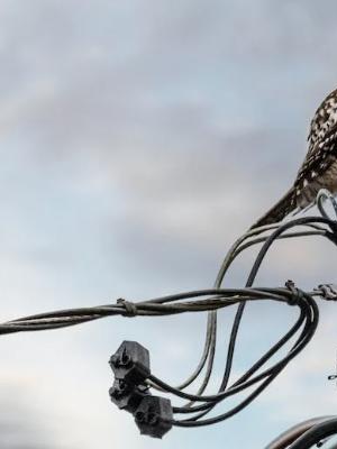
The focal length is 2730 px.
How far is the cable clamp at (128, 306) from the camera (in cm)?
825.8
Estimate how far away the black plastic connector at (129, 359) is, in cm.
855.5
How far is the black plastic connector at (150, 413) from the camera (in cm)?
875.8
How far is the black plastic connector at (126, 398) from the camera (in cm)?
867.2
